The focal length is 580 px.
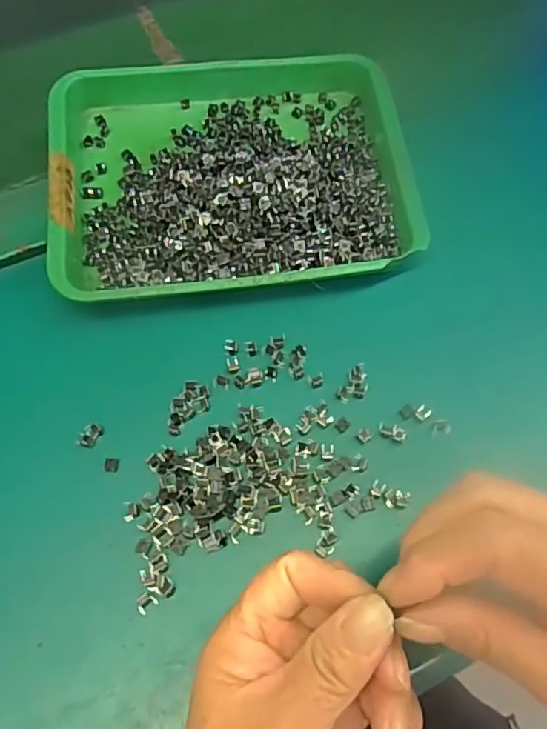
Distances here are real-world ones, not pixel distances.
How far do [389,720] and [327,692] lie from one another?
0.096 ft

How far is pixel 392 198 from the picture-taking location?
35.8cm

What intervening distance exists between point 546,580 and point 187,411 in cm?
19.0

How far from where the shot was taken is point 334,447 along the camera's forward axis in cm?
30.0

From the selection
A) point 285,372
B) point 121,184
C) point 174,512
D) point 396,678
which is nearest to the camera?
point 396,678

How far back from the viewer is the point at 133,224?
351 millimetres

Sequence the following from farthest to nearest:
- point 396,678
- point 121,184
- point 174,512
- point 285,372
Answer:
point 121,184
point 285,372
point 174,512
point 396,678

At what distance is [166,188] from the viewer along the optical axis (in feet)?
1.168

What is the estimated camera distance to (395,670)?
0.655ft

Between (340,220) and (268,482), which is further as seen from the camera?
(340,220)

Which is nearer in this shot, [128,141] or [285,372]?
[285,372]

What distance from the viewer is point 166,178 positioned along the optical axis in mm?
359

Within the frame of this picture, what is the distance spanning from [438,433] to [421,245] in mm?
108

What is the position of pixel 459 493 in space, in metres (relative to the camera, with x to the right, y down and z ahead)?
(0.063, 0.043, 0.197)

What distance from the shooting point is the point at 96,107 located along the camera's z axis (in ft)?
1.277

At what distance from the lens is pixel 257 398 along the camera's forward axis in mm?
313

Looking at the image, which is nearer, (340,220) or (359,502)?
(359,502)

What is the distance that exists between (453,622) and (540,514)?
0.046 meters

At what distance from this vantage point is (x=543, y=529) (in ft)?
0.598

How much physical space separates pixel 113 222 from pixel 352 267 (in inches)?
5.81

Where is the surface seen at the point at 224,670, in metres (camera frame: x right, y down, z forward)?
(-0.017, 0.107, 0.205)

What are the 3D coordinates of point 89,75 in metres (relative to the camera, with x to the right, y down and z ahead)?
(-0.118, -0.186, 0.374)

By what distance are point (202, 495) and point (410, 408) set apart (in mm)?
117
